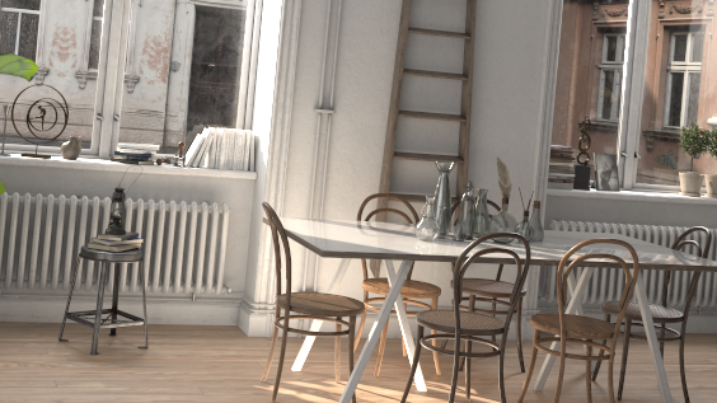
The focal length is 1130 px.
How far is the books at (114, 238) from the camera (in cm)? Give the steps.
Opposite edges: (95, 237), (142, 240)
Real size ≈ 26.0 cm
Apparent size = √((142 - 95)² + (240 - 237)²) = 47 px
Distance from the camera = focal length · real size / apparent size = 1130 · 26.0 / 47 = 625.1 cm
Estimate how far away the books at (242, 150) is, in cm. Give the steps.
Opposite edges: (244, 129), (242, 171)
Real size ≈ 26.1 cm
Apparent size = √((244 - 242)² + (171 - 129)²) = 42 px
Distance from the camera = focal length · real size / apparent size = 1130 · 26.1 / 42 = 702.2 cm
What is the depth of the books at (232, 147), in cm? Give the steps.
Opposite edges: (233, 128), (232, 171)
Real size ≈ 26.3 cm
Apparent size = √((233 - 232)² + (171 - 128)²) = 43 px
Distance from the camera = focal length · real size / apparent size = 1130 · 26.3 / 43 = 691.1 cm
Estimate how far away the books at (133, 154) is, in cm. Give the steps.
Opposite edges: (114, 154), (153, 154)
Real size ≈ 23.4 cm
Apparent size = 153 - 114 = 39 px
Distance from the camera = focal length · real size / apparent size = 1130 · 23.4 / 39 = 678.0 cm
